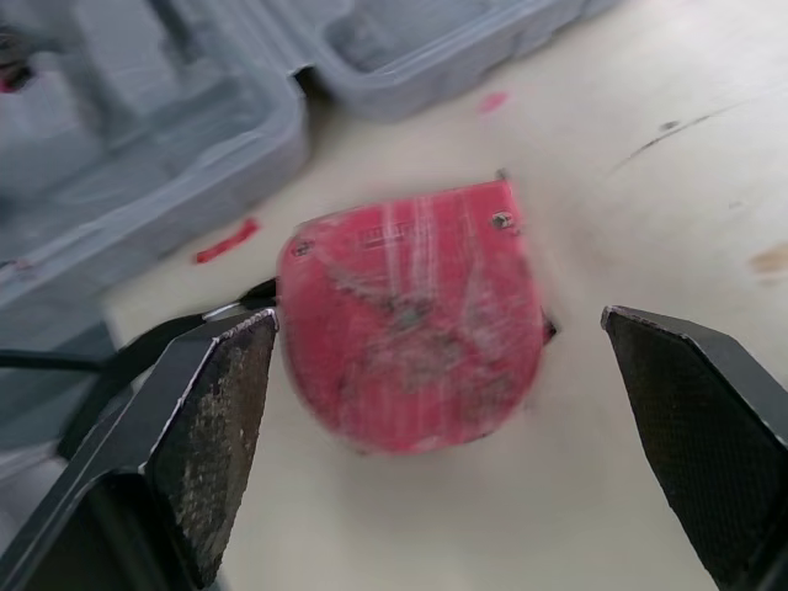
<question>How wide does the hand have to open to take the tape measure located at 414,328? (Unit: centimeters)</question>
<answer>5.3 cm.</answer>
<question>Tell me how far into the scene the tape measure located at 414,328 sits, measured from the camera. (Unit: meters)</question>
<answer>0.099 m.</answer>
